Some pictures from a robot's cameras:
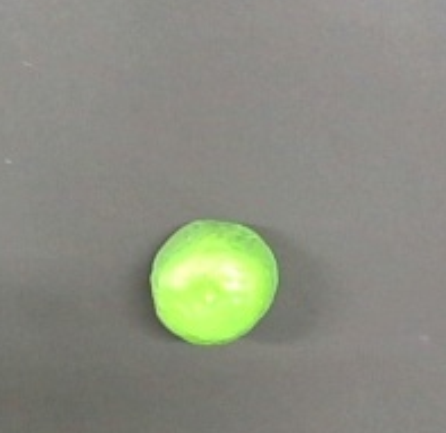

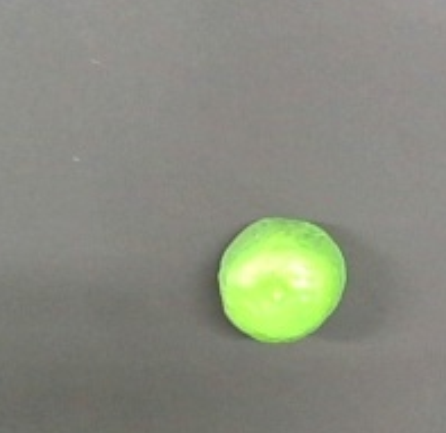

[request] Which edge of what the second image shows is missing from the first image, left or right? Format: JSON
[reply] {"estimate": "left"}
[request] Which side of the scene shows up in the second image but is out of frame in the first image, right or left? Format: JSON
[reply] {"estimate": "left"}
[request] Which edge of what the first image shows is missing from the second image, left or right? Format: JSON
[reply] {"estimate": "right"}
